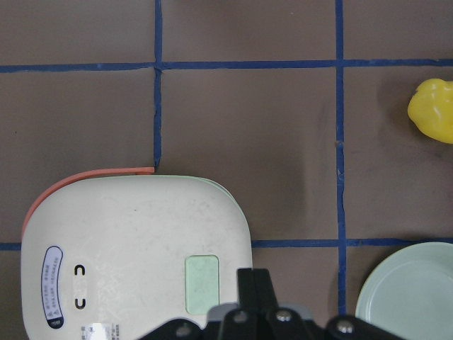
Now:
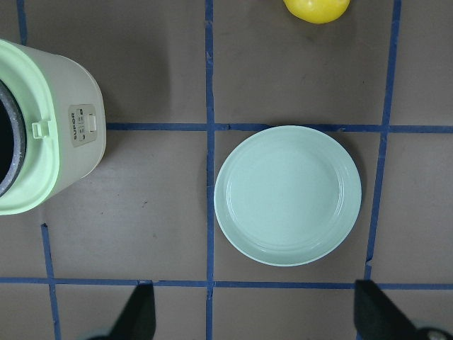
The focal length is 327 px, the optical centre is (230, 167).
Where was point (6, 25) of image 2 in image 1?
[142, 147]
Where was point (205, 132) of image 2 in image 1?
[336, 248]
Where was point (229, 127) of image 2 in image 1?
[361, 243]
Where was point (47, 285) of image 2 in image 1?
out of view
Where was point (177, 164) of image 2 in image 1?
[307, 283]
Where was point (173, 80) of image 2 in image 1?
[304, 197]
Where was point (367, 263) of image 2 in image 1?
out of view
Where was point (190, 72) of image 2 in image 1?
[321, 189]
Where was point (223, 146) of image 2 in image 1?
[355, 262]
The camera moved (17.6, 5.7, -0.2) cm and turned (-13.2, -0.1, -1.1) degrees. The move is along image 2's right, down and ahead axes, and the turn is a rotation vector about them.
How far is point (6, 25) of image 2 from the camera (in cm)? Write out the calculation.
Same point in image 1: (142, 147)
Lens distortion: small
Without the rotation = (142, 147) rotated by (13.2, 0.1, 1.1) degrees = (140, 67)
Shift in x = 140 − 6 = 134 px
Pixels from centre = 140 − 230 = -90 px
Depth = (focal length × move right − pixels from centre × move ahead) / shift = (327 × 17.6 − (-90) × (-0.2)) / 134 = (5755.2 − 18) / 134 = 5737.2 / 134 = 42.8 cm
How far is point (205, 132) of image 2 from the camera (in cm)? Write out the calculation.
Same point in image 1: (336, 248)
Lens distortion: small
Without the rotation = (336, 248) rotated by (13.2, 0.1, 1.1) degrees = (333, 173)
Shift in x = 333 − 205 = 128 px
Pixels from centre = 333 − 230 = 103 px
Depth = (focal length × move right − pixels from centre × move ahead) / shift = (327 × 17.6 − 103 × (-0.2)) / 128 = (5755.2 − (-20.6)) / 128 = 5775.8 / 128 = 45.1 cm
